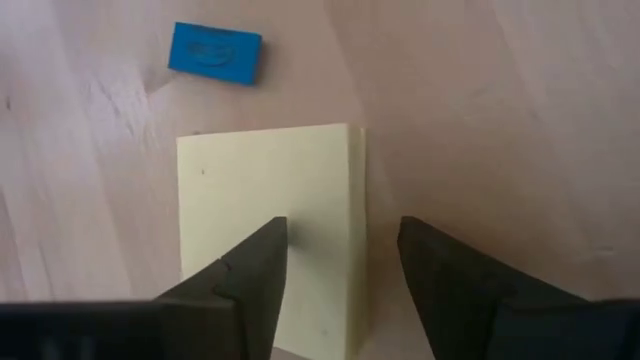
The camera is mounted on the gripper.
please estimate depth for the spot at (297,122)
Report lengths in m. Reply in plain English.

In camera coordinates, the spot at (297,122) has a depth of 0.119 m.

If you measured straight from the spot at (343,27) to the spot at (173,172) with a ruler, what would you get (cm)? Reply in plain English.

The vector from the spot at (343,27) to the spot at (173,172) has a length of 9.4 cm.

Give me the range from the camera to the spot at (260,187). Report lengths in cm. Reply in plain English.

Measured from the camera, the spot at (260,187) is 11.0 cm away.

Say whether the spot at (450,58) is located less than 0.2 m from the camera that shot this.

Yes

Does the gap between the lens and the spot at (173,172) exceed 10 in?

No

